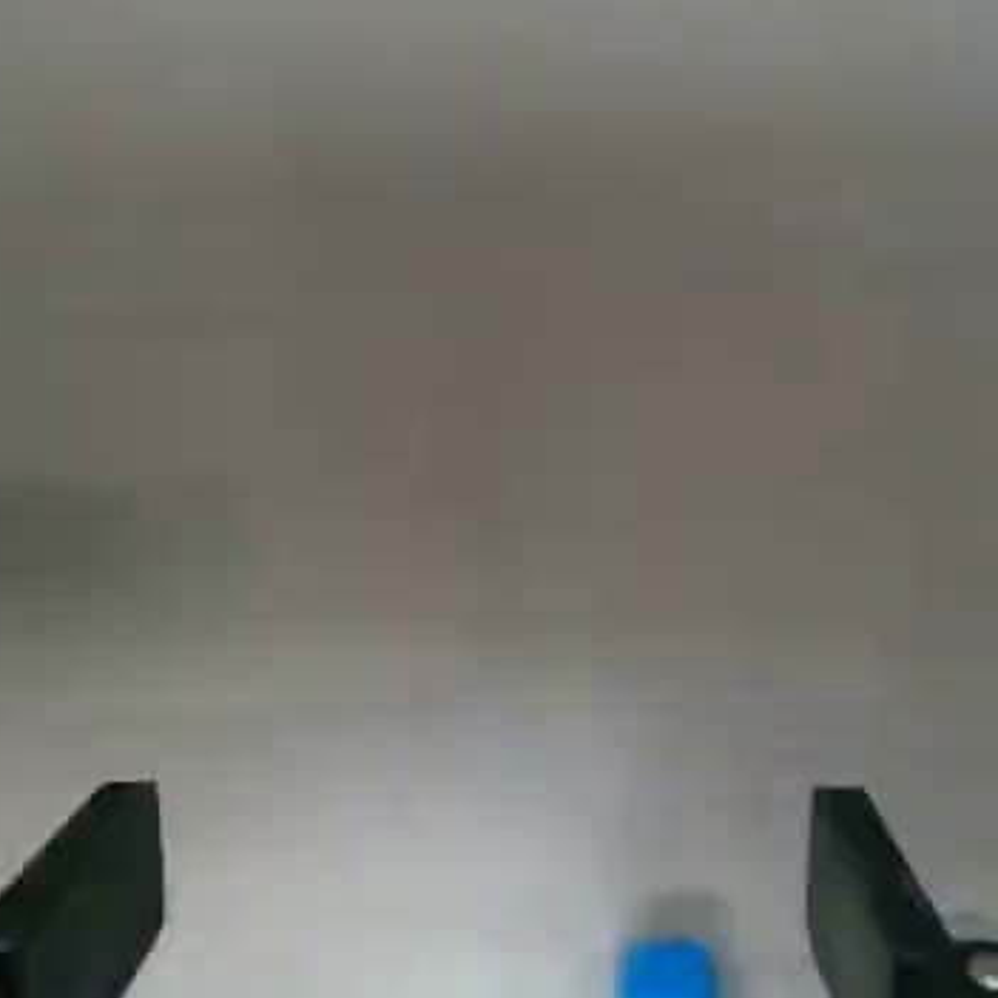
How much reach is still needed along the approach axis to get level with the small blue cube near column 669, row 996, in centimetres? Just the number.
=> 9.9
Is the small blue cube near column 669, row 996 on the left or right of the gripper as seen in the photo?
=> right
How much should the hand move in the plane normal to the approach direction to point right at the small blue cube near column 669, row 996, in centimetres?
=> right by 3.5, down by 9.6
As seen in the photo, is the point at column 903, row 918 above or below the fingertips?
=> below
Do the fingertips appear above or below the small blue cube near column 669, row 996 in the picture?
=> above
